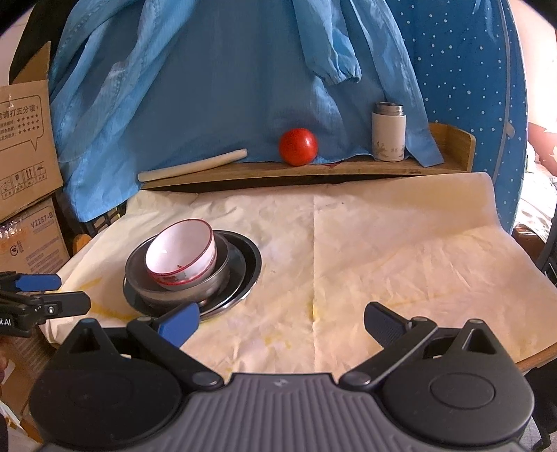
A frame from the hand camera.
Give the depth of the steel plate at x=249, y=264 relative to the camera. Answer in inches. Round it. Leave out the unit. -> 12
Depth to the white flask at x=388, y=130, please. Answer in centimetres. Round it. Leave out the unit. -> 41
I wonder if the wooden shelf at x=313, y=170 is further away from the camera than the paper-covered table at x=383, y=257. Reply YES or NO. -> YES.
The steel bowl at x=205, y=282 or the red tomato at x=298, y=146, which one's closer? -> steel bowl
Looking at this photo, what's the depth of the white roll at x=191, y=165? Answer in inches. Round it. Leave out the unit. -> 19
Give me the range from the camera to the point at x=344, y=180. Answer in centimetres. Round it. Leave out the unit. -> 48
